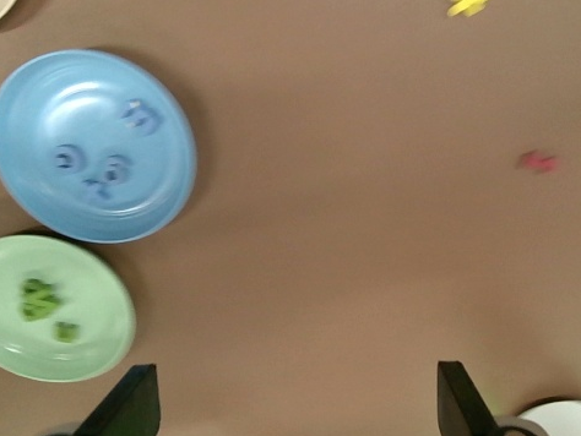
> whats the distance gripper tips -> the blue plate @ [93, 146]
0.413 meters
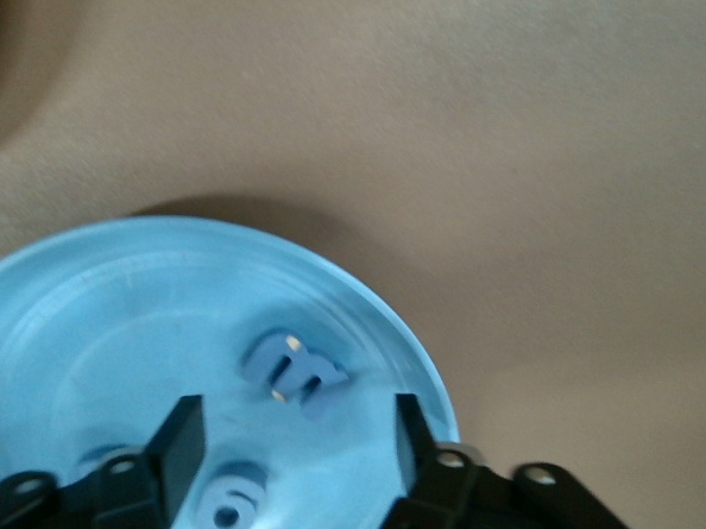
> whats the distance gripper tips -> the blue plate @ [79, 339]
0.087 meters
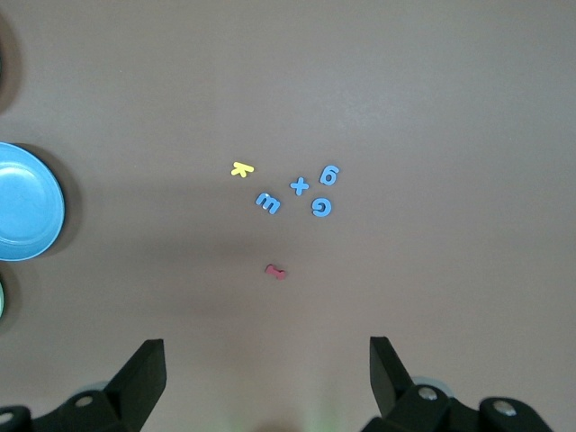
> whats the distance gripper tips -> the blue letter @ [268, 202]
0.424 meters
